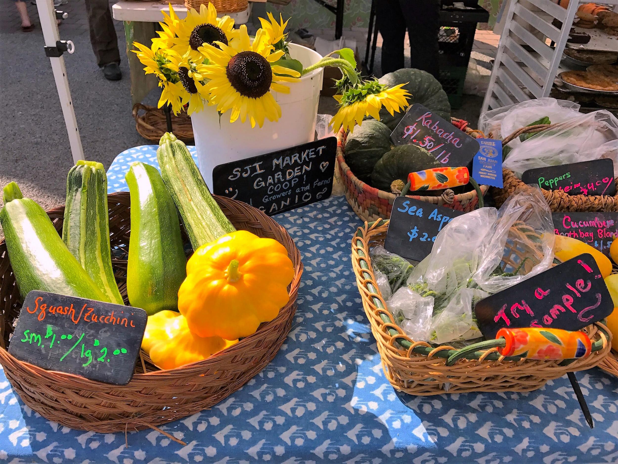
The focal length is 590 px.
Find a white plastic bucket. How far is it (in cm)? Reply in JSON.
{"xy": [270, 134], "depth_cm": 106.3}
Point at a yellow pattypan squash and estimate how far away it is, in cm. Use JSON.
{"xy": [235, 284], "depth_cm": 79.7}
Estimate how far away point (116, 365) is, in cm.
74.0
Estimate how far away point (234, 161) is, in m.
1.06
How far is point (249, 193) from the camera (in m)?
1.11
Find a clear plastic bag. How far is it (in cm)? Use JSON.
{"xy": [479, 263], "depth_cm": 90.3}
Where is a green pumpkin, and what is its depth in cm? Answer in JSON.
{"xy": [418, 93], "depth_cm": 135.7}
